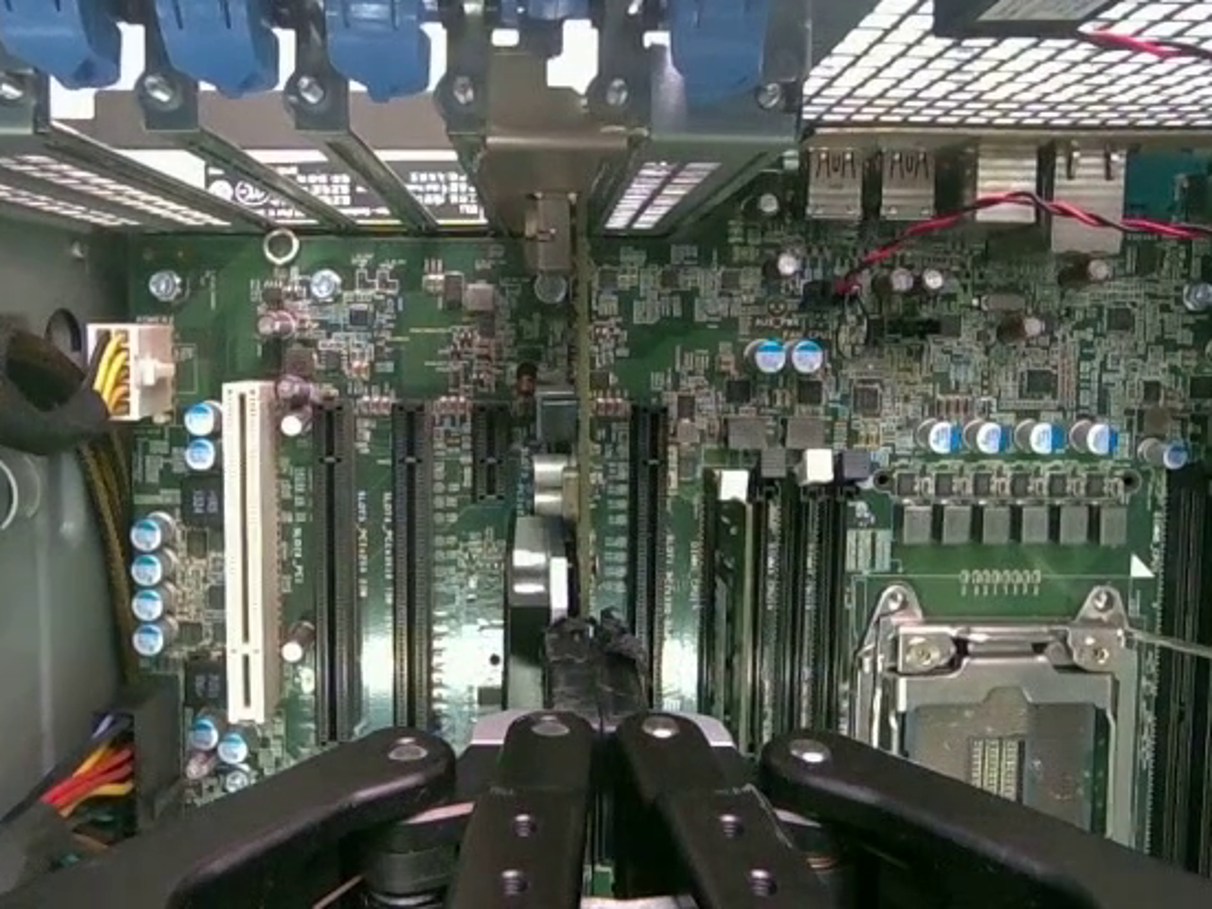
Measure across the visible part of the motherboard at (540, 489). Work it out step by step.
Actual span: about 27.4 cm
Opposite edges: (135, 471), (1168, 517)
Span in the image = sqrt((1168 - 135)^2 + (517 - 471)^2) = 1034 px
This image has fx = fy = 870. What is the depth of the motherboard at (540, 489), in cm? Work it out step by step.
Depth = focal length * actual span / span in the image = 870 * 27.4 / 1034 = 23.1 cm
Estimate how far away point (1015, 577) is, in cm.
22.9
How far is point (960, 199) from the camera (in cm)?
20.6
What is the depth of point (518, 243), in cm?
22.5
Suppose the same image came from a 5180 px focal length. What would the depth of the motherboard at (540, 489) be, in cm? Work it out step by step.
Depth = focal length * actual span / span in the image = 5180 * 27.4 / 1034 = 137.3 cm
